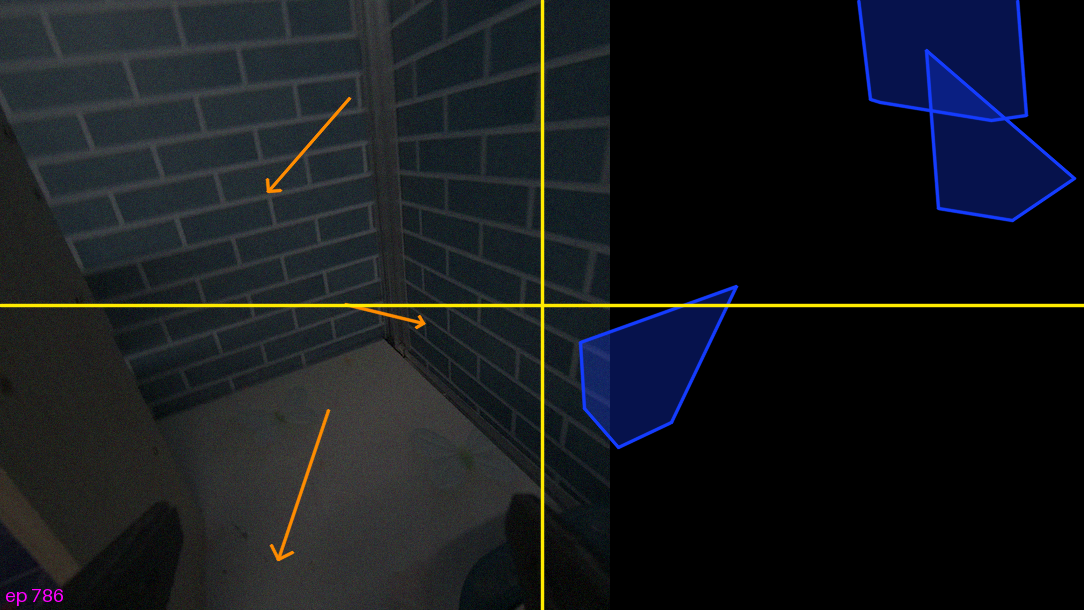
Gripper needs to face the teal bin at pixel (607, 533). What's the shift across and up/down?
Right 204 millimetres / down 162 millimetres.
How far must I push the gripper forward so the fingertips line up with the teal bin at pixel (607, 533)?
Roughly 100 millimetres.
